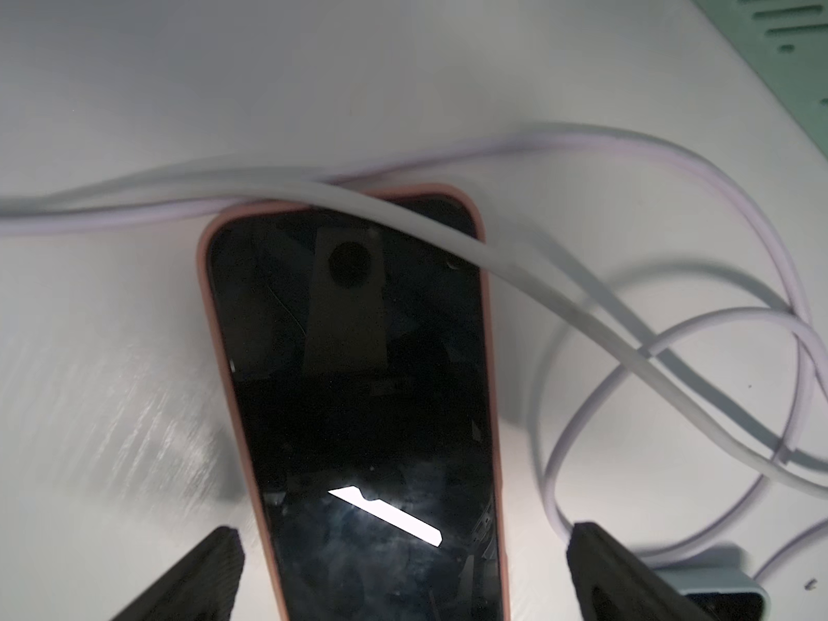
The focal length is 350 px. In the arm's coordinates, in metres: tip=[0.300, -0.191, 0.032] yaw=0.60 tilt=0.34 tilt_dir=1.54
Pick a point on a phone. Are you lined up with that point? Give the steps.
Phone: at (349, 313)
Where the gripper would land: (395, 490)
Gap right in the picture ≈ -0.012 m
Gap up in the picture ≈ 0.053 m
Picture right, in the arm's axes = (cos(yaw), sin(yaw)) = (cos(0.60), sin(0.60)) = (0.825, 0.565)
Picture up, in the arm's axes = (-sin(yaw), cos(yaw)) = (-0.565, 0.825)
Move = gap right * picture right + gap up * picture up = -0.012 * (0.825, 0.565) + 0.053 * (-0.565, 0.825) = (-0.040, 0.037) m
Target = tip + move = (0.300, -0.191) + (-0.040, 0.037) = (0.260, -0.154) m
Length of the move = sqrt((-0.040)^2 + 0.037^2) = 0.054 m
Lined up (within 0.02 m)? 0.054 >= 0.02, so no
